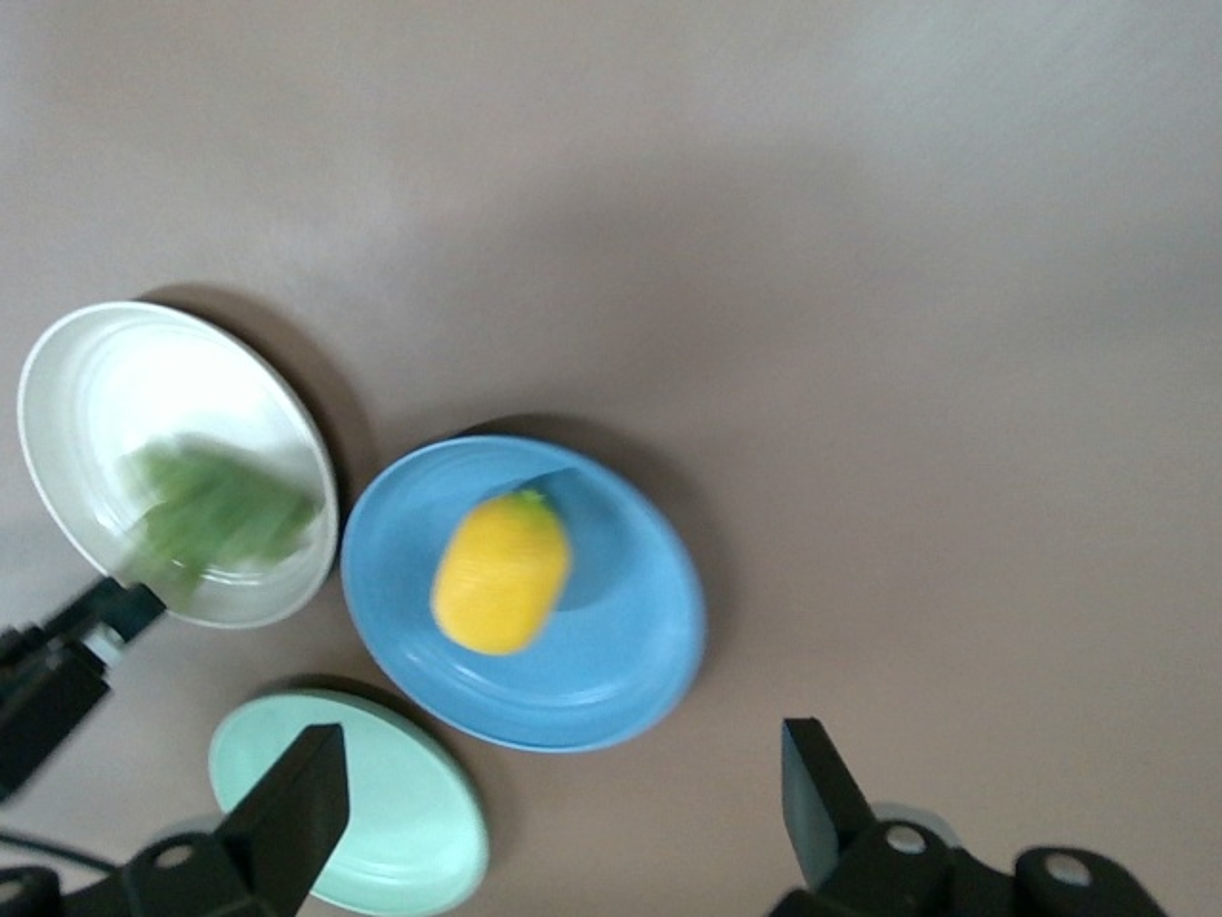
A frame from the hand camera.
Which would be easier to squeeze onto a nearly full shelf, the lemon or the blue plate located at (x=611, y=633)?
=> the lemon
Which of the image's two halves, left or right, should you print if you want the lettuce in the print?
=> left
When the lemon and the lettuce are slid together sideways, which edge of the lettuce makes contact, right or left?
=> right
Would making a life-size cutout of the lemon as large as the blue plate located at (x=611, y=633) really is require scaling it down?
=> no
Would taping a card over the right half of the image leave the beige plate located at (x=115, y=383) mostly uncovered?
=> yes
